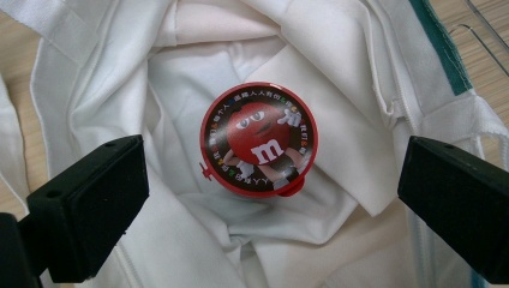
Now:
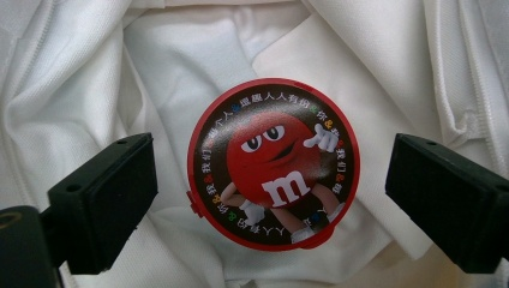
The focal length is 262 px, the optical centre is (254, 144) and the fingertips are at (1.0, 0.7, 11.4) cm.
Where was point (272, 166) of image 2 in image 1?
[257, 137]
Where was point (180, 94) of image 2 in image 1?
[189, 108]
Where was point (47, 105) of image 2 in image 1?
[96, 113]
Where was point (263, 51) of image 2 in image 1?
[252, 73]
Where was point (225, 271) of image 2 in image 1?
[228, 228]
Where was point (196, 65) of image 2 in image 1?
[201, 86]
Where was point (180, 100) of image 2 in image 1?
[189, 113]
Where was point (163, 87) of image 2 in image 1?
[176, 104]
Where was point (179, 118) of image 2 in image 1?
[188, 126]
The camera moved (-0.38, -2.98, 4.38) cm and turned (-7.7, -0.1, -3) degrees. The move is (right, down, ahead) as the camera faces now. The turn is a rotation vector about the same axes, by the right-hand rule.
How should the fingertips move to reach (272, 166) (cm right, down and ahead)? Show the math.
In image 1: (257, 137)
Lens distortion: small
Without the rotation = (257, 137) rotated by (7.7, 0.1, 3) degrees = (259, 102)
Parallax in y = 102 − 166 = -64 px
Pixels from centre = 102 − 144 = -42 px
Depth = (focal length × move down − pixels from centre × move ahead) ÷ parallax = (262 × (-2.98) − (-42) × 4.38) ÷ (-64) = (-780.76 − (-183.96)) ÷ (-64) = -596.8 ÷ (-64) = 9.3 cm
Right of the camera = (x − centre x) × depth ÷ focal length = (272 − 254) × 9.3 ÷ 262 = 0.6 cm
Down from the camera = (y − centre y) × depth ÷ focal length = (166 − 144) × 9.3 ÷ 262 = 0.8 cm
From the fingertips = (right, down, depth) − fingertips = (0.6, 0.8, 9.3) − (1.0, 0.7, 11.4) = (-0.4, 0.1, -2.1) cm
Between the fingers? yes
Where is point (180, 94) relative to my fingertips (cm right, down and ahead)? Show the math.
In image 1: (189, 108)
Lens distortion: small
Without the rotation = (189, 108) rotated by (7.7, 0.1, 3) degrees = (191, 68)
Parallax in y = 68 − 94 = -26 px
Pixels from centre = 68 − 144 = -76 px
Depth = (focal length × move down − pixels from centre × move ahead) ÷ parallax = (262 × (-2.98) − (-76) × 4.38) ÷ (-26) = (-780.76 − (-332.88)) ÷ (-26) = -447.88 ÷ (-26) = 17.2 cm
Right of the camera = (x − centre x) × depth ÷ focal length = (180 − 254) × 17.2 ÷ 262 = -4.9 cm
Down from the camera = (y − centre y) × depth ÷ focal length = (94 − 144) × 17.2 ÷ 262 = -3.3 cm
From the fingertips = (right, down, depth) − fingertips = (-4.9, -3.3, 17.2) − (1.0, 0.7, 11.4) = (-5.9, -4.0, 5.8) cm
Between the fingers? no
